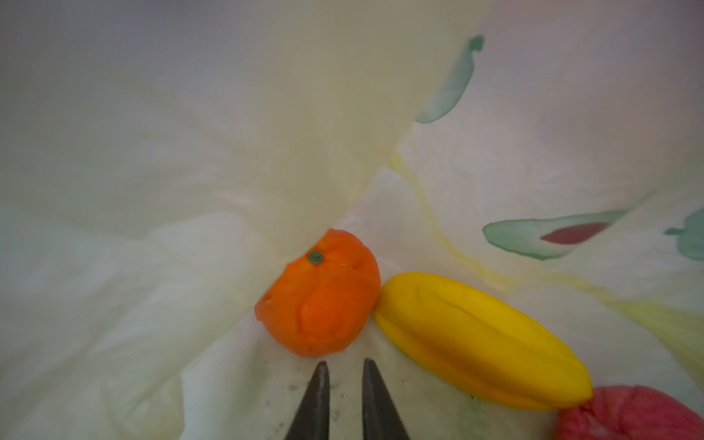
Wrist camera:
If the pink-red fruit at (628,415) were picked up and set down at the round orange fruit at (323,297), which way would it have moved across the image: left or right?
left
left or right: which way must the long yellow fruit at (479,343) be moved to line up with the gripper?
left
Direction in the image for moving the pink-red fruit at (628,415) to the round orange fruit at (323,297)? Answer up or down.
up
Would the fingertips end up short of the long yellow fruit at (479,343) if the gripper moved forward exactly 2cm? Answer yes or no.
yes
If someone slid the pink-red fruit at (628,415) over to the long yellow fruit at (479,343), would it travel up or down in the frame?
up
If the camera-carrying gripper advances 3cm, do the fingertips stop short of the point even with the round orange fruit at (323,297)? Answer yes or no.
yes
